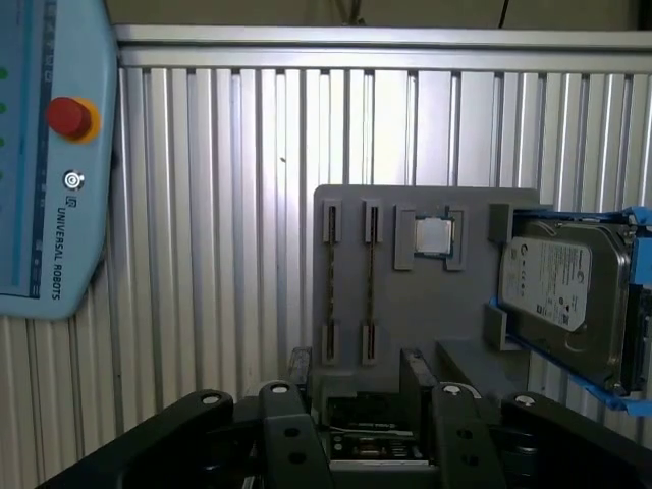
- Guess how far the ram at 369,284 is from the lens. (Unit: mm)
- 368 millimetres.
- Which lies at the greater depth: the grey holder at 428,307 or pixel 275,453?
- The grey holder at 428,307.
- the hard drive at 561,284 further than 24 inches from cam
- No.
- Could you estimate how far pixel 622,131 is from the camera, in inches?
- 14.4 inches.
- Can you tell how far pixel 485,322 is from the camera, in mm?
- 370 millimetres.
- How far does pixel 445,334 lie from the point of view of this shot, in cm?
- 37.6 centimetres.
